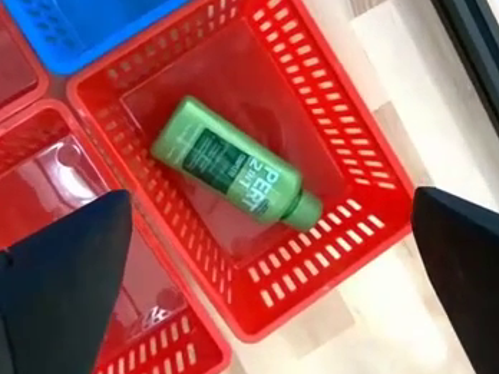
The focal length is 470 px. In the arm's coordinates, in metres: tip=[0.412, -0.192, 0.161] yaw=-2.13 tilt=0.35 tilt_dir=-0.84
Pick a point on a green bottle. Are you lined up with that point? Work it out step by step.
Green bottle: at (201, 145)
Spot straight below the gripper: (231, 166)
Error right in the picture ≈ -0.016 m
Error up in the picture ≈ 0.011 m
Picture right, in the arm's axes = (cos(yaw), sin(yaw)) = (cos(-2.13), sin(-2.13)) = (-0.531, -0.848)
Picture up, in the arm's axes = (-sin(yaw), cos(yaw)) = (0.848, -0.531)
Move = error right · picture right + error up · picture up = -0.016 · (-0.531, -0.848) + 0.011 · (0.848, -0.531) = (0.018, 0.008) m
Goal = tip + move = (0.412, -0.192) + (0.018, 0.008) = (0.430, -0.184) m
Length of the move = √(0.018² + 0.008²) = 0.01970 m
Lined up (within 0.02 m)? 0.01970 < 0.02, so yes
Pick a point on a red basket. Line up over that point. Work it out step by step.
Red basket: at (238, 52)
Spot straight below the gripper: (231, 166)
Error right in the picture ≈ 0.006 m
Error up in the picture ≈ 0.064 m
Picture right, in the arm's axes = (cos(yaw), sin(yaw)) = (cos(-2.13), sin(-2.13)) = (-0.531, -0.848)
Picture up, in the arm's axes = (-sin(yaw), cos(yaw)) = (0.848, -0.531)
Move = error right · picture right + error up · picture up = 0.006 · (-0.531, -0.848) + 0.064 · (0.848, -0.531) = (0.051, -0.039) m
Goal = tip + move = (0.412, -0.192) + (0.051, -0.039) = (0.463, -0.231) m
Length of the move = √(0.051² + (-0.039)²) = 0.064 m
Lined up before moving (within 0.02 m)? 0.064 ≥ 0.02, so no
